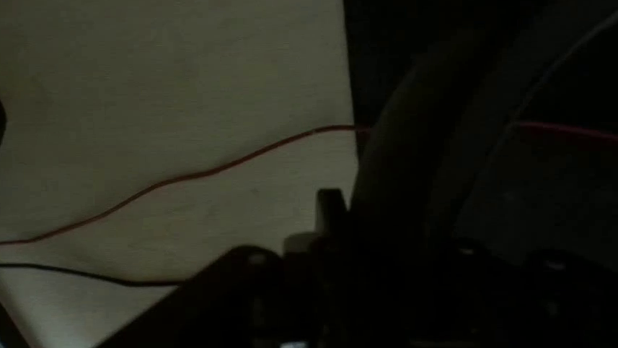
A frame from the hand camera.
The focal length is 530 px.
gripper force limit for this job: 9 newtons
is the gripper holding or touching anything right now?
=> it's too dark to say for sure, but a dark curved object is right up against the gripper.
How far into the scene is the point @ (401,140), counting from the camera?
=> roughly 12.5 cm
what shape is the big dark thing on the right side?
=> a curved, arc-like band
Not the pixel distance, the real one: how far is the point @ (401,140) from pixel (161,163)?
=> roughly 28.0 cm
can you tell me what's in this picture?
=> it's a very dim view of a pale, wood-like surface with a red wire and a black wire running across it, next to a dark area with a large curved object and the dark shape of the gripper at the bottom.
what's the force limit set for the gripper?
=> the gripper force limit is 9 newtons.
